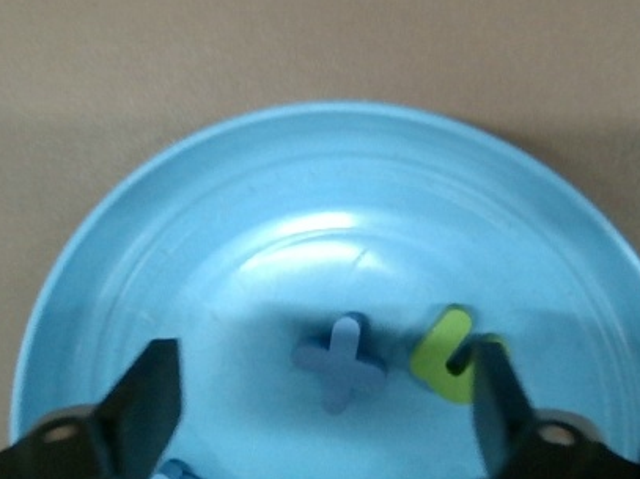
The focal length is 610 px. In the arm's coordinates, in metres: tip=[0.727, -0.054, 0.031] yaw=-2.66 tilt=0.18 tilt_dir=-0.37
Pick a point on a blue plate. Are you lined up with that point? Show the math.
Blue plate: pixel (286, 219)
Spot straight below the gripper: (337, 362)
Error right in the picture ~ -0.016 m
Error up in the picture ~ 0.043 m
Picture right, in the arm's axes = (cos(yaw), sin(yaw)) = (cos(-2.66), sin(-2.66)) = (-0.886, -0.463)
Picture up, in the arm's axes = (-sin(yaw), cos(yaw)) = (0.463, -0.886)
Move = error right * picture right + error up * picture up = -0.016 * (-0.886, -0.463) + 0.043 * (0.463, -0.886) = (0.034, -0.031) m
New position = tip + move = (0.727, -0.054) + (0.034, -0.031) = (0.761, -0.085) m
Length of the move = sqrt(0.034**2 + (-0.031)**2) = 0.046 m
Lined up (within 0.02 m)? 0.046 >= 0.02, so no
